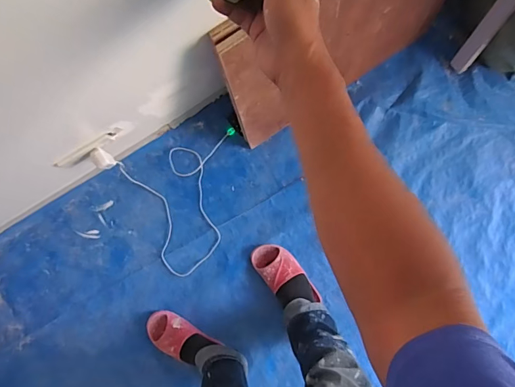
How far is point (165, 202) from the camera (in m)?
1.150
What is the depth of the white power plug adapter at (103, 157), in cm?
86.7
